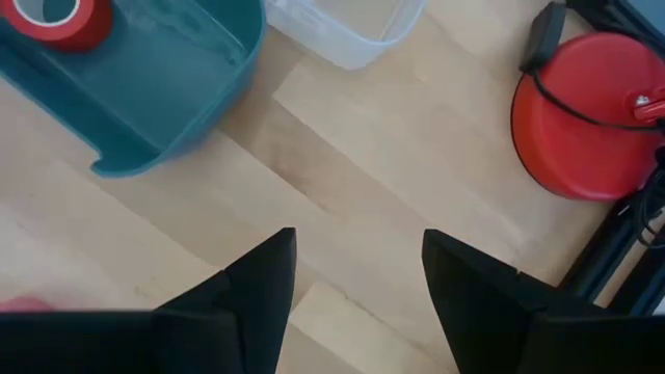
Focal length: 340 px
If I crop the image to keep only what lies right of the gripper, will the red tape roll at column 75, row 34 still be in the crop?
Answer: no
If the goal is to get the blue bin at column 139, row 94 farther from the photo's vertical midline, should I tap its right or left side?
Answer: right
